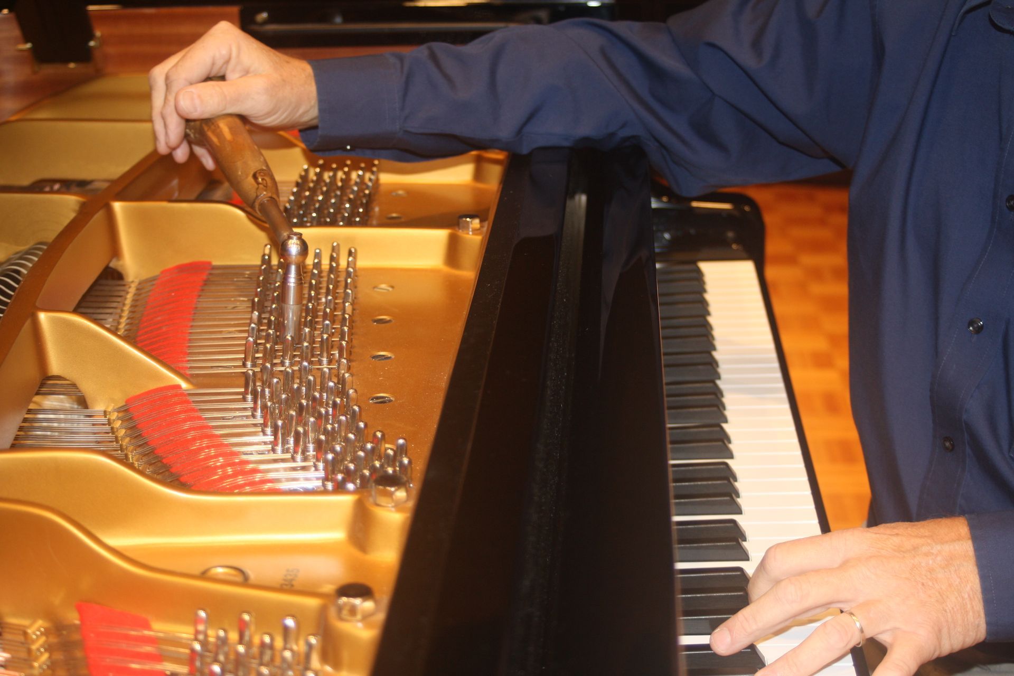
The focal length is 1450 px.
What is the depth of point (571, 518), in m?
1.055
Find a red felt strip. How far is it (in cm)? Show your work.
Location: (191, 444)
Endpoints: (131, 397), (277, 488)
Apparent size = √((277 − 131)² + (488 − 397)²) = 172 px
Actual size ≈ 14.8 cm
Distance from the camera = focal length × actual size ÷ apparent size = 1450 × 14.8 ÷ 172 = 124.8 cm
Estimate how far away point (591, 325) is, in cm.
123.0
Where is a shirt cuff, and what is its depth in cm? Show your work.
Location: (355, 103)
Endpoints: (327, 151), (382, 54)
Apparent size = √((382 − 327)² + (151 − 54)²) = 112 px
Actual size ≈ 11.7 cm
Distance from the camera = focal length × actual size ÷ apparent size = 1450 × 11.7 ÷ 112 = 151.5 cm
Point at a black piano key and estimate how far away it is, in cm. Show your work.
Location: (710, 540)
Endpoints: (672, 536), (742, 542)
Apparent size = √((742 − 672)² + (542 − 536)²) = 70 px
Actual size ≈ 6.3 cm
Distance from the camera = focal length × actual size ÷ apparent size = 1450 × 6.3 ÷ 70 = 130.5 cm
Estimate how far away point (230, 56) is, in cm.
145.2
